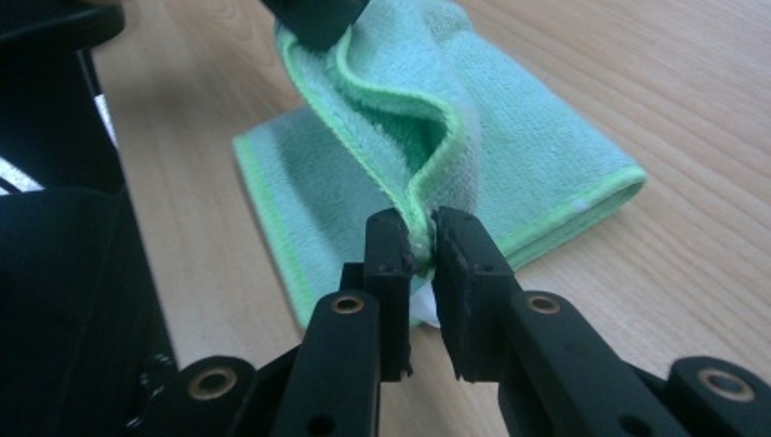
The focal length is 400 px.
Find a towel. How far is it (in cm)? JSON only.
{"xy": [430, 128], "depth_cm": 9.4}
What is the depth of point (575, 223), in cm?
13.7
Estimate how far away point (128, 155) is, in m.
0.218
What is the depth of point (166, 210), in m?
0.190
